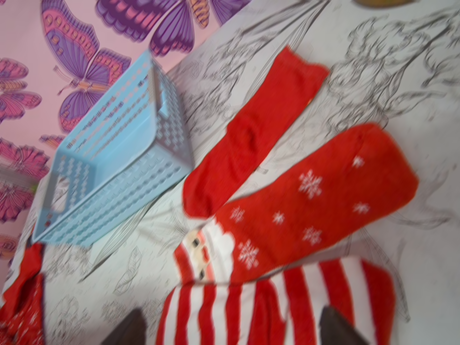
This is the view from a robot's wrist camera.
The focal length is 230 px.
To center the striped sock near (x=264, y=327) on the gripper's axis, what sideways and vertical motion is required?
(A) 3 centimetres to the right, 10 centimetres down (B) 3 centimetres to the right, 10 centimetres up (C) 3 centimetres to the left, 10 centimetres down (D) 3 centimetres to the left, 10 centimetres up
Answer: A
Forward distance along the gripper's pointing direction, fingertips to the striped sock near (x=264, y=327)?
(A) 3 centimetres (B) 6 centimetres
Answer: B
